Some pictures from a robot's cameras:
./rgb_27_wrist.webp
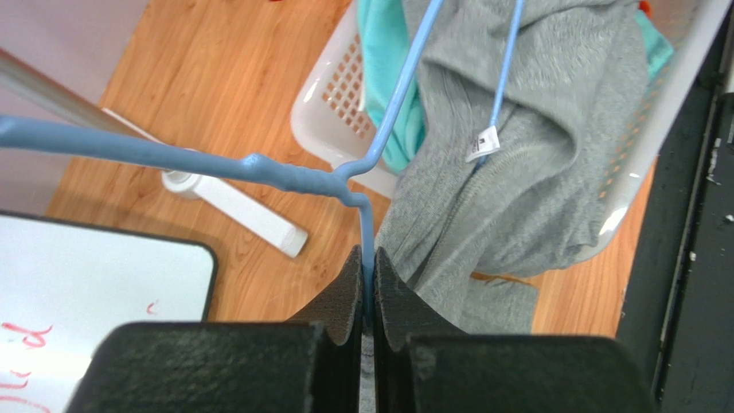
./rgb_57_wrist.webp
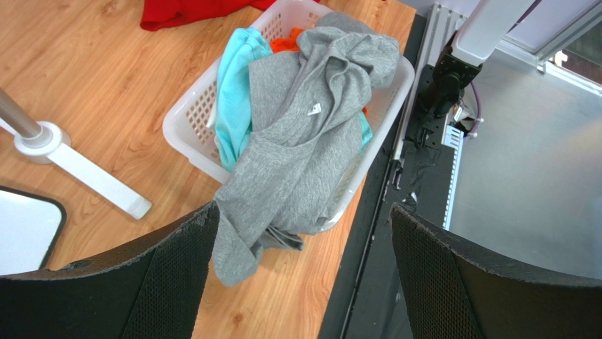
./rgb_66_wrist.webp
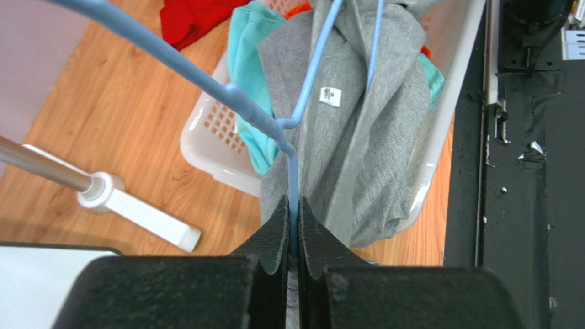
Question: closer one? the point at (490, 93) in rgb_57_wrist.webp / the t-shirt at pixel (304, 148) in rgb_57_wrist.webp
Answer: the t-shirt at pixel (304, 148) in rgb_57_wrist.webp

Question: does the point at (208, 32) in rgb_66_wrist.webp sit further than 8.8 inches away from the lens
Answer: yes

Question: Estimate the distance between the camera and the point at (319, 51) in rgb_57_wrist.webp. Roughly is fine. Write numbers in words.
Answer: seventeen inches

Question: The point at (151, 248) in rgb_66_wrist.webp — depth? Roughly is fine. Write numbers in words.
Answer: sixteen inches

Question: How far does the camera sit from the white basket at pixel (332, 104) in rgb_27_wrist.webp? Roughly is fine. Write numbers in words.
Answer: fourteen inches

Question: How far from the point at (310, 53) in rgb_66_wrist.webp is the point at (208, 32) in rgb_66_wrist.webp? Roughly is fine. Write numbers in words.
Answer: fourteen inches

